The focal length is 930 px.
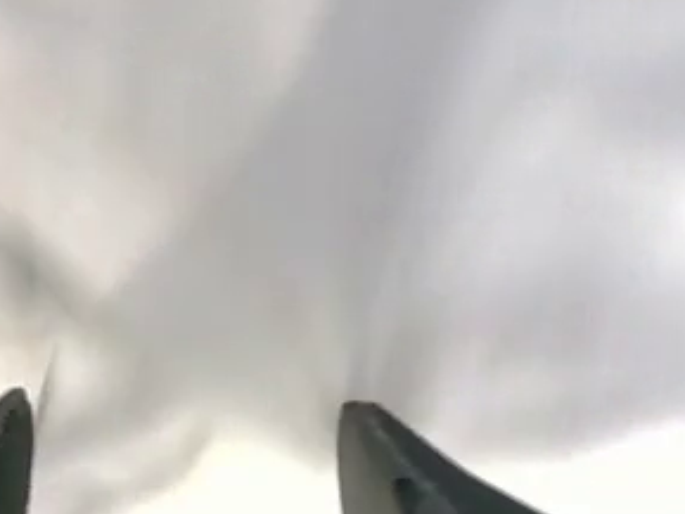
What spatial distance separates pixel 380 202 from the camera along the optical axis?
0.550ft

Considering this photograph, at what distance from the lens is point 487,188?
16.4 cm

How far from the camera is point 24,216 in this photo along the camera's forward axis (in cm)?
17.7

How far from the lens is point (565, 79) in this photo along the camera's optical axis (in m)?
0.155

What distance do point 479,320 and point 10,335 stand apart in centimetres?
9.5

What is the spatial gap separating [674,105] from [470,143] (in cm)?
3.2

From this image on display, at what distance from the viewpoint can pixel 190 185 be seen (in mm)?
170

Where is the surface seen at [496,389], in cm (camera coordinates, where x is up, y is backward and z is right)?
(-2.6, -18.2, 2.9)

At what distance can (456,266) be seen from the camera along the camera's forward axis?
0.172m

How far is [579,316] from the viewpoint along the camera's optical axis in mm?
173

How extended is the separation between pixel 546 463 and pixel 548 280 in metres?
0.040

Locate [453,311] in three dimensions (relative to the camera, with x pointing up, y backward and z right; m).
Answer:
(-0.010, -0.176, 0.020)

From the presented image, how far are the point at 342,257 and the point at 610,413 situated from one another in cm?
5.9

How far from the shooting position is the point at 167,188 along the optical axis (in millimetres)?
170

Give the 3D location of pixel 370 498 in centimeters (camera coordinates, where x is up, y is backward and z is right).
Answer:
(-3.2, -12.5, 0.4)

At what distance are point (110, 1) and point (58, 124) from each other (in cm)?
2.5

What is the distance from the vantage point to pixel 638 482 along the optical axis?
188 mm

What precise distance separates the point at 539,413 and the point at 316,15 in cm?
8.6
